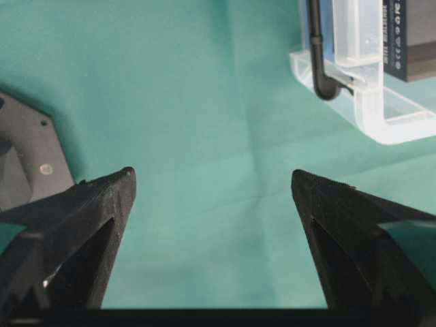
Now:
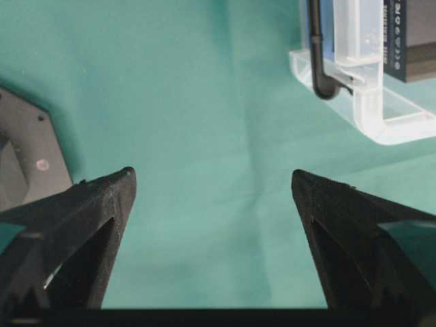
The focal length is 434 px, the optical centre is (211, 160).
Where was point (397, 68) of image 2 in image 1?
[398, 67]
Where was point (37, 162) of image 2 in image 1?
[41, 167]
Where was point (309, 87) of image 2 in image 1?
[310, 88]
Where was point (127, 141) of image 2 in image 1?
[129, 144]
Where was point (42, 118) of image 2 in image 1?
[45, 123]
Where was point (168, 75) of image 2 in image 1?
[169, 78]
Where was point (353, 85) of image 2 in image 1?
[353, 85]
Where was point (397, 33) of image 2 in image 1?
[397, 32]
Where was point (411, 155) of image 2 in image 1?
[414, 154]
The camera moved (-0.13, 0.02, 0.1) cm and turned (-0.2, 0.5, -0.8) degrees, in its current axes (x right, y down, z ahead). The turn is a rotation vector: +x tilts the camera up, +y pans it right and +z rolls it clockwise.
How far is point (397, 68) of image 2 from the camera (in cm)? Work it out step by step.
Same point in image 1: (398, 67)
Lens distortion: small
With the camera's turn undone = (398, 67) rotated by (0.2, -0.5, 0.8) degrees = (395, 68)
Parallax in x = 395 - 397 = -2 px, too small to triangulate
Depth ~ 33.4 cm
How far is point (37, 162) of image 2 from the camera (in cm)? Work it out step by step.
Same point in image 1: (41, 167)
Lens distortion: small
With the camera's turn undone = (41, 167) rotated by (0.2, -0.5, 0.8) degrees = (37, 163)
Parallax in y = 163 - 162 = 1 px, too small to triangulate
Depth ~ 41.3 cm
